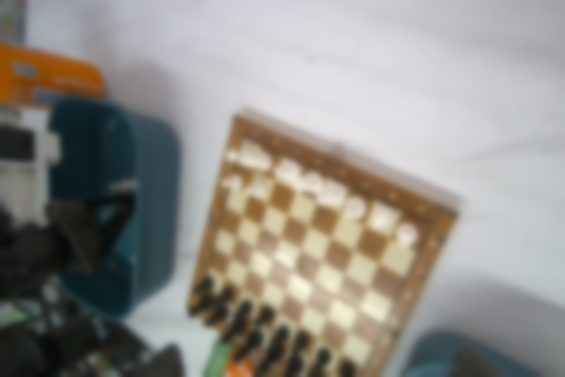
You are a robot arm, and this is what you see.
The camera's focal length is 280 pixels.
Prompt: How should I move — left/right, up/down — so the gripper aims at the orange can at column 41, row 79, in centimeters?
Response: left by 30.8, up by 6.2

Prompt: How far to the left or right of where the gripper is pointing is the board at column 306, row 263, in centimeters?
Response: left by 0.8

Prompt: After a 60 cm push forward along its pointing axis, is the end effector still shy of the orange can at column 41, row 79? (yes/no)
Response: No.

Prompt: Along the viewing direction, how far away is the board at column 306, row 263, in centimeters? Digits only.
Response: 28.9

